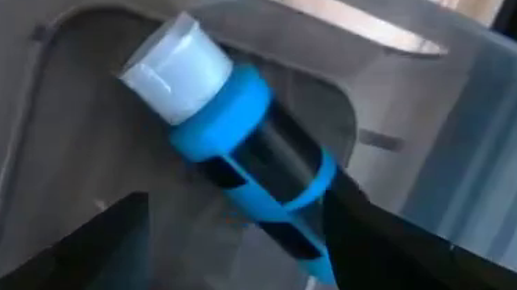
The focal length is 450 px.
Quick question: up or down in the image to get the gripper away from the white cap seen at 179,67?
Down
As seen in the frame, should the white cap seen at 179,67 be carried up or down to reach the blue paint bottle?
Down
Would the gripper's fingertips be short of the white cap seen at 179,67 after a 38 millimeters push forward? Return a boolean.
False
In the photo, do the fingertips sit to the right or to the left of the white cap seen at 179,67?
Right
